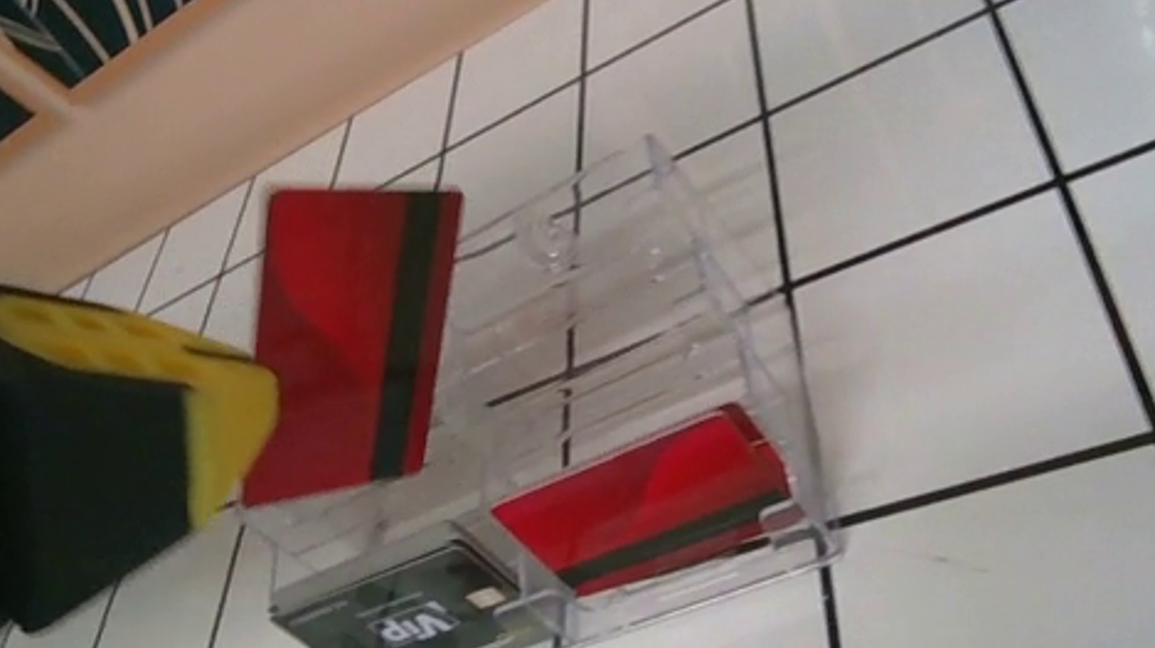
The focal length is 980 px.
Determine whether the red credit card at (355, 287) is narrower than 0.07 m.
yes

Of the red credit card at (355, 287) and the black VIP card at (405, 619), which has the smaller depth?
That's the red credit card.

